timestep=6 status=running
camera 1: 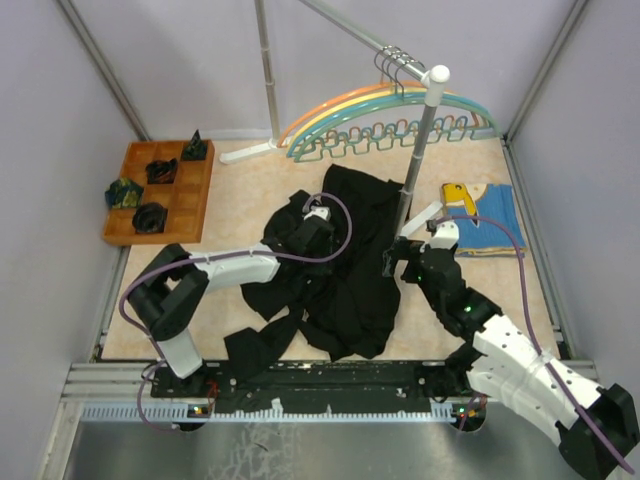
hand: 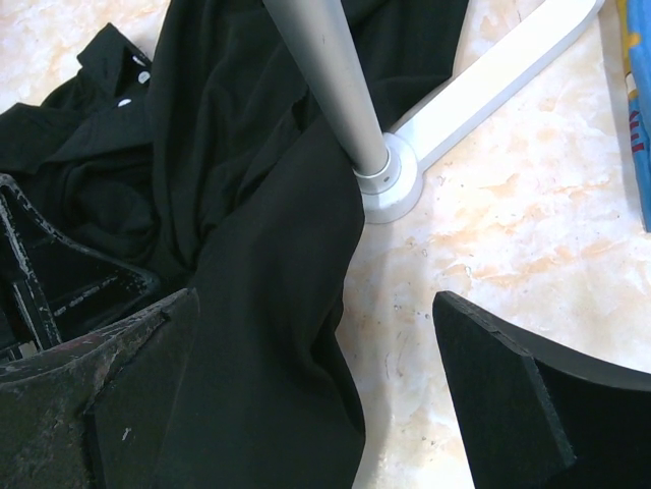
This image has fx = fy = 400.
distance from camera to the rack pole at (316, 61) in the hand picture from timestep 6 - 14.6 cm
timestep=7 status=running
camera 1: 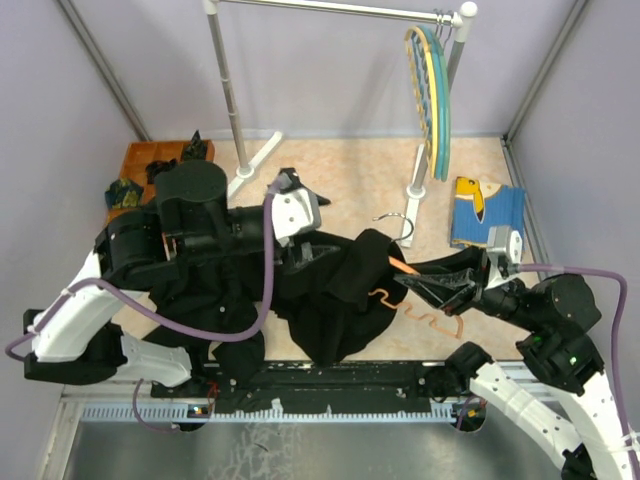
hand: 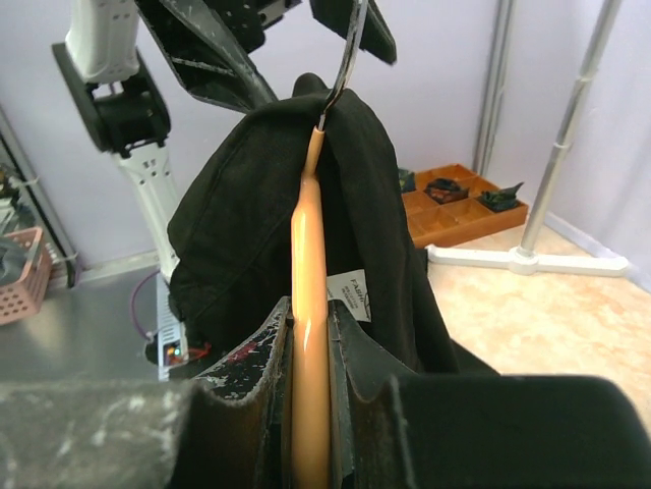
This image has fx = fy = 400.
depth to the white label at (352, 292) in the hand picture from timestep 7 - 16.4 cm
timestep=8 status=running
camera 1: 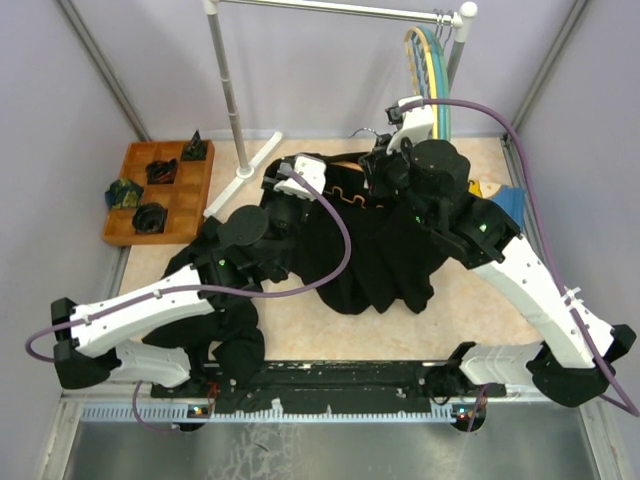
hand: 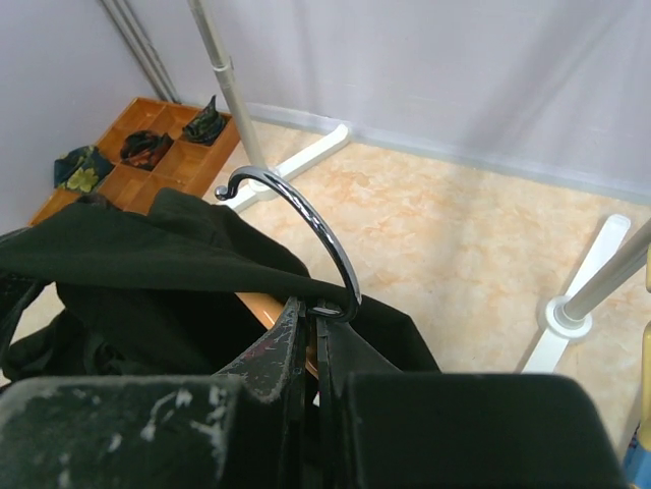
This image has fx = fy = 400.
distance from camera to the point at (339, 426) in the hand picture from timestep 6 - 23.0 cm
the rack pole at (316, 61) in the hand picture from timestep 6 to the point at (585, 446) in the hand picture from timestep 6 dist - 13.8 cm
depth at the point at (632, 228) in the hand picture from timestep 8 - 57.8 cm
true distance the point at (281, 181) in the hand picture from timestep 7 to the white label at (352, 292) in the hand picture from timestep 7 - 5.3 cm
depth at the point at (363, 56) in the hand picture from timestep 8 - 64.3 cm
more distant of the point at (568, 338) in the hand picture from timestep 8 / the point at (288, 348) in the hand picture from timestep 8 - the point at (568, 338) in the hand picture from timestep 8
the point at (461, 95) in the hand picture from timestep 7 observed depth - 95.8 cm
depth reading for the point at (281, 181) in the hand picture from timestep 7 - 15.1 cm
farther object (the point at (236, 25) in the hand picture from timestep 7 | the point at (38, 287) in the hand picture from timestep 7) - the point at (38, 287) in the hand picture from timestep 7
